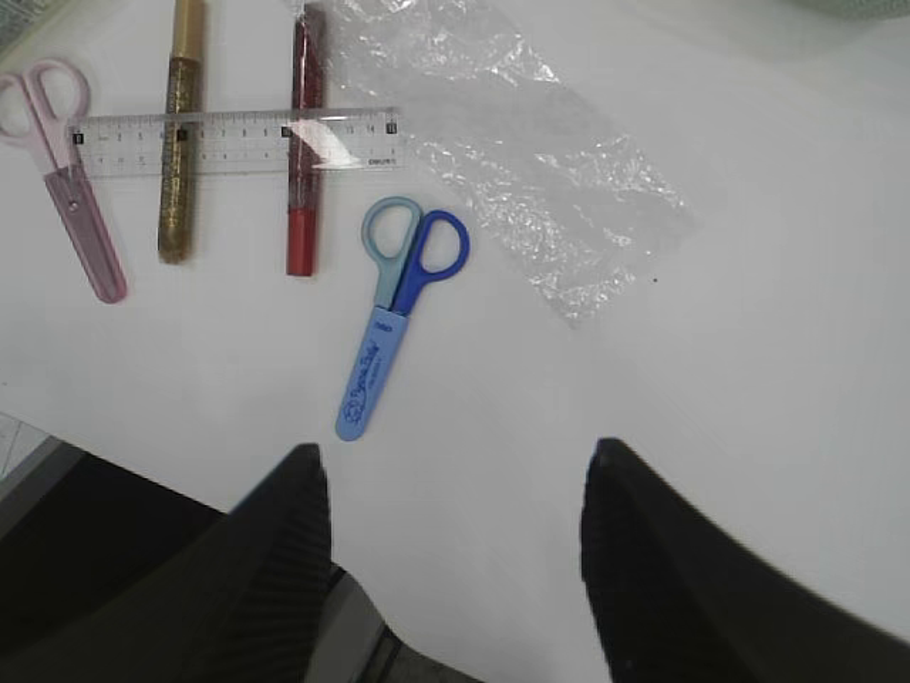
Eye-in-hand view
the blue scissors @ (405, 285) forward offset from the gripper tips along the tool axis (inches): 8.6
the blue scissors @ (405, 285) lateral offset from the jaws (inches; use signs: + is right): -0.7
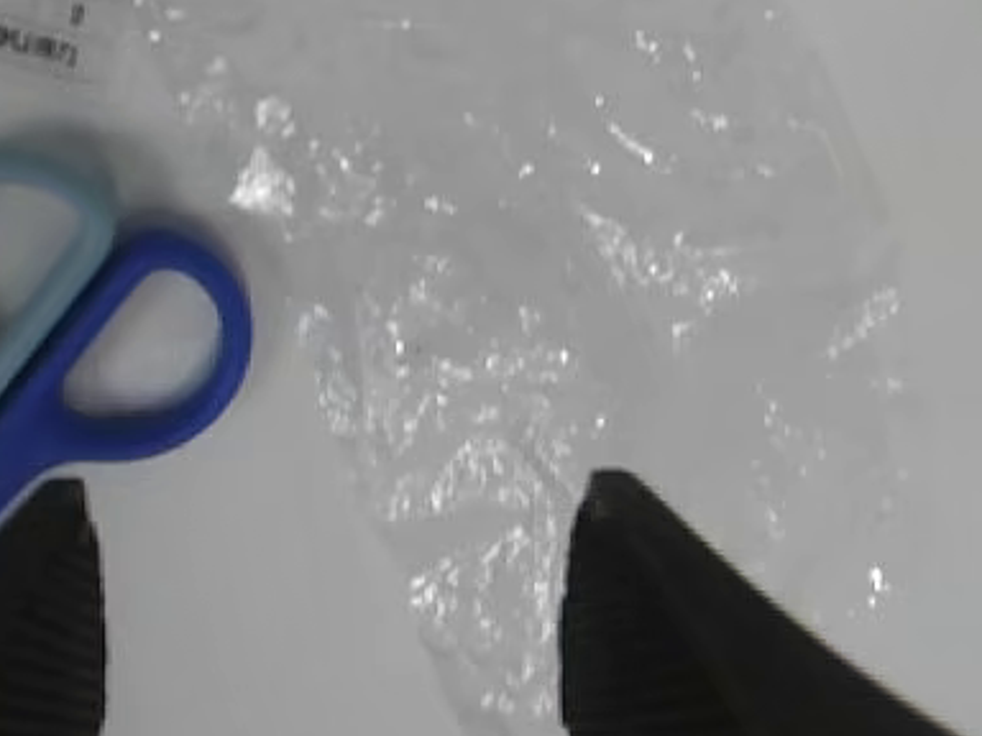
the blue-handled scissors @ (6, 364) forward offset from the gripper tips along the tool axis (inches): 1.8
the blue-handled scissors @ (6, 364) lateral offset from the jaws (inches; positive means right): -1.6
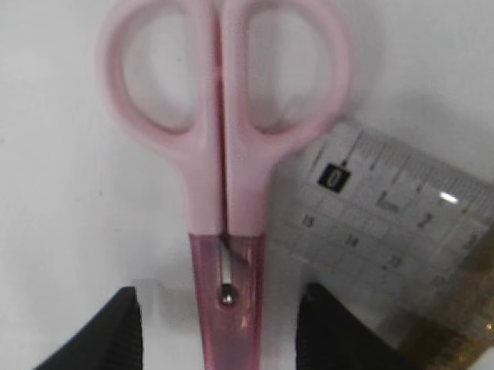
the gold glue pen @ (464, 334) lateral offset from the jaws (inches; positive means right): +2.2
